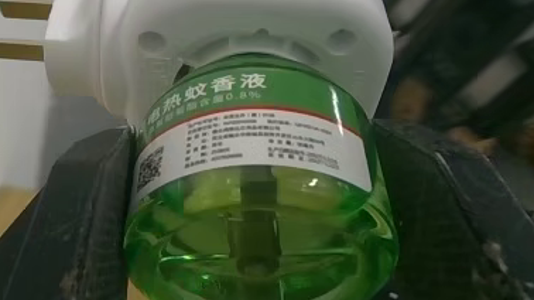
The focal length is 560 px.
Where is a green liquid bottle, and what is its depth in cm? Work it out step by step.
Location: (223, 252)
Endpoints: (129, 220), (377, 165)
Apparent size = √((377 - 129)² + (220 - 165)²) = 254 px
Real size ≈ 3.6 cm
Distance from the camera = focal length × real size / apparent size = 560 × 3.6 / 254 = 7.9 cm
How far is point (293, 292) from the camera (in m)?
0.08
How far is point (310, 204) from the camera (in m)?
0.07
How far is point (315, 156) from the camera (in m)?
0.07
